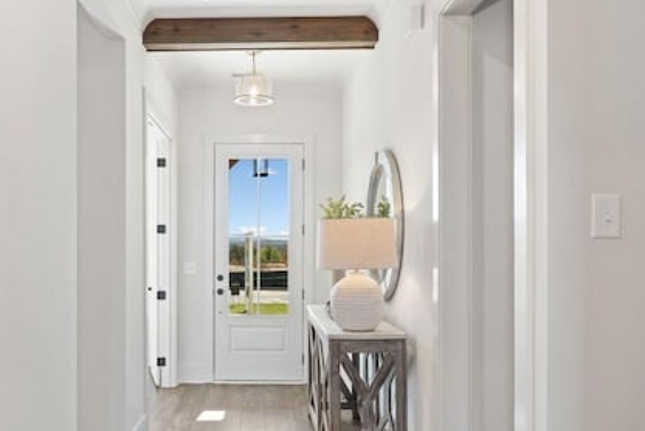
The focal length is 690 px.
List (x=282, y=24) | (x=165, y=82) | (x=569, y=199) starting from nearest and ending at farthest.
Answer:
1. (x=569, y=199)
2. (x=282, y=24)
3. (x=165, y=82)

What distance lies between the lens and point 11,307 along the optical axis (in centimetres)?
195

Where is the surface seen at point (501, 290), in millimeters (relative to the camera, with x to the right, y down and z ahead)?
(722, 308, 2884)

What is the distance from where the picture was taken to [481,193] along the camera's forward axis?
292cm

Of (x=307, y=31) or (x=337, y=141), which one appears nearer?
(x=307, y=31)

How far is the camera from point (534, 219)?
192 cm

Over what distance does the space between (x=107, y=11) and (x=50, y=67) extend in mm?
1154

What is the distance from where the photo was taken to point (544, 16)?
1.90 m

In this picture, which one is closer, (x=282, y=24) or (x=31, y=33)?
(x=31, y=33)

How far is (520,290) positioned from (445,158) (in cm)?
101

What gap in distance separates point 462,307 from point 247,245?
3.59 metres

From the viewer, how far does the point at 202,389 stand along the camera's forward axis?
5.83 meters

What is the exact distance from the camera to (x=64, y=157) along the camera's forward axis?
8.38 ft

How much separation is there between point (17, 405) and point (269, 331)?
4296mm

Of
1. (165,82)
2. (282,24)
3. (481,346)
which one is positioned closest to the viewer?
(481,346)

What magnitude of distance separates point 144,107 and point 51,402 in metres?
2.47

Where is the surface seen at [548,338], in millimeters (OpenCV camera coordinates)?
(584, 323, 1854)

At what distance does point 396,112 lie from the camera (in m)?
3.89

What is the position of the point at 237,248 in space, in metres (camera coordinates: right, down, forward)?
(-0.77, 0.30, 6.24)

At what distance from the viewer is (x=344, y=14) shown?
14.7 feet

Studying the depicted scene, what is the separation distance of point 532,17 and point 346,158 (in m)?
4.13

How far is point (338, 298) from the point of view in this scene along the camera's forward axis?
11.5ft

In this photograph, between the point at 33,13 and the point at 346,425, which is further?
the point at 346,425
